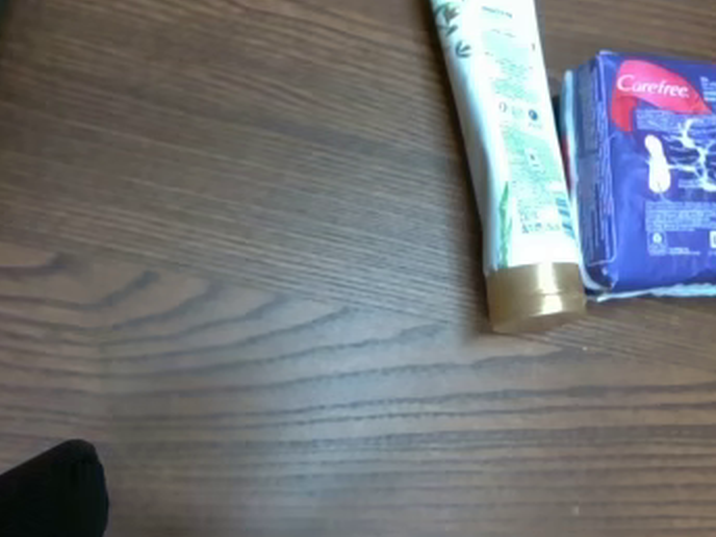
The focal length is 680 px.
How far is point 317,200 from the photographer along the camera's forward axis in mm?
354

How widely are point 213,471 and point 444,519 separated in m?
0.112

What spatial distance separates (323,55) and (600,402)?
24.1 cm

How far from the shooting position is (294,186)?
1.162ft

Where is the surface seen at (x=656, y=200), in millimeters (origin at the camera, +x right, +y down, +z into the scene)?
(149, -34, 319)

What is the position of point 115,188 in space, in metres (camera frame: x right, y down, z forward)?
(-0.115, -0.039, 0.342)

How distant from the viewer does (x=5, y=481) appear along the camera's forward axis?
0.086m

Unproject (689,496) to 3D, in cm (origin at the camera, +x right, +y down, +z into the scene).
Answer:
(17.9, 12.4, 34.9)

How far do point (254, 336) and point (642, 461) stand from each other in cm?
21.3

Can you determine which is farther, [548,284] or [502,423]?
[502,423]

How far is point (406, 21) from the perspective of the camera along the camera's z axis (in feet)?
1.253

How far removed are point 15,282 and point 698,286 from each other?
12.97 inches

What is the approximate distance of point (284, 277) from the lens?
34.4 cm

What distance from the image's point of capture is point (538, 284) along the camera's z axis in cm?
31.4

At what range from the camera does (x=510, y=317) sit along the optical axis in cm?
32.4

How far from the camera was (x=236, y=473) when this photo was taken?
324 millimetres

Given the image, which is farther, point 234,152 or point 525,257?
point 234,152

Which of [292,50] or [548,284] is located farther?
[292,50]

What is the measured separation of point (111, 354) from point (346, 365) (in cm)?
10.7

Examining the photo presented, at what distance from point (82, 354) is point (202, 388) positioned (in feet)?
0.181

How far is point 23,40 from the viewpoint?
35.0 cm
